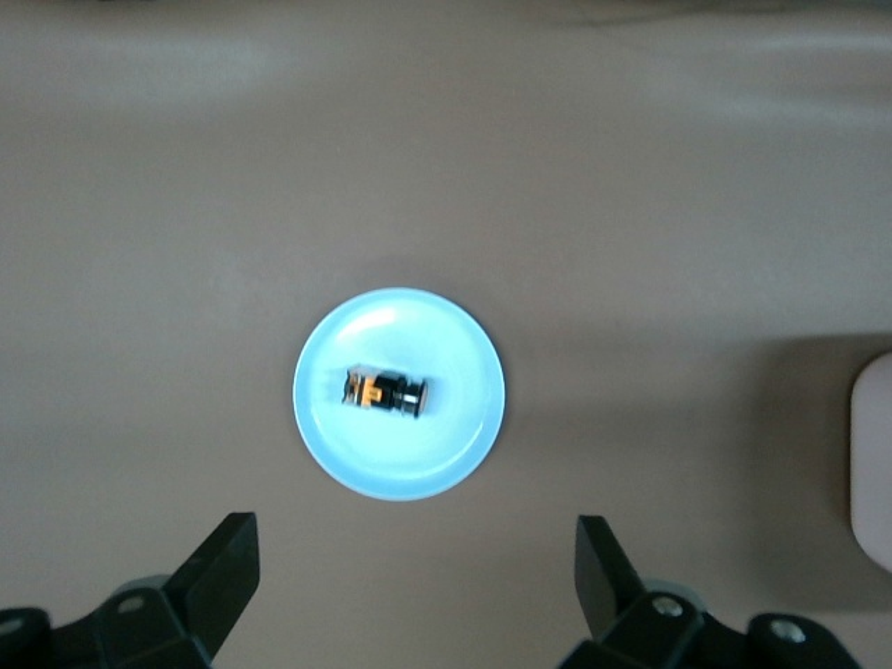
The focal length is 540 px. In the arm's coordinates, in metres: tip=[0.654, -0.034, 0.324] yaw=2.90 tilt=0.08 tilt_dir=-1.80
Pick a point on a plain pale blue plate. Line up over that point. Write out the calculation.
Plain pale blue plate: pixel (385, 453)
Where the gripper would land: (440, 406)
Offset right in the picture ≈ -0.050 m
Offset up in the picture ≈ -0.043 m
Picture right, in the arm's axes = (cos(yaw), sin(yaw)) = (cos(2.90), sin(2.90)) = (-0.971, 0.239)
Picture up, in the arm's axes = (-sin(yaw), cos(yaw)) = (-0.239, -0.971)
Move = offset right × picture right + offset up × picture up = -0.050 × (-0.971, 0.239) + (-0.043) × (-0.239, -0.971) = (0.059, 0.030) m
New position = tip + move = (0.654, -0.034) + (0.059, 0.030) = (0.713, -0.004) m
Distance to move = √(0.059² + 0.030²) = 0.066 m
Lined up before the move (within 0.02 m)? 0.066 ≥ 0.02, so no
